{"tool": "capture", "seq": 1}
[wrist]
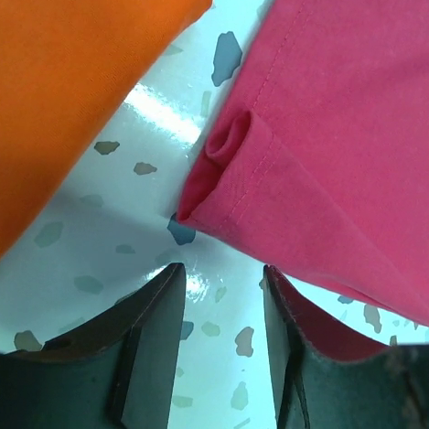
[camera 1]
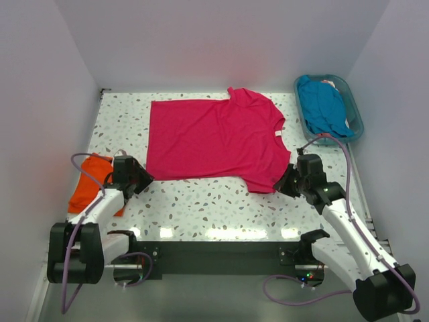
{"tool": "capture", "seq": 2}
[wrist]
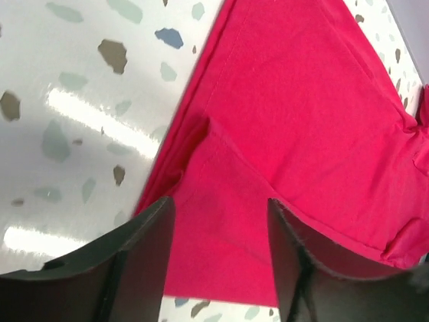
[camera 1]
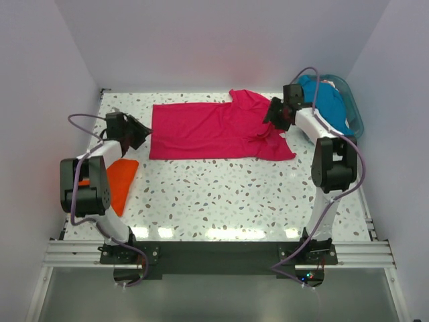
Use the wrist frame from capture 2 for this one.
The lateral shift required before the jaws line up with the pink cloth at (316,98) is 3 inches to the right.
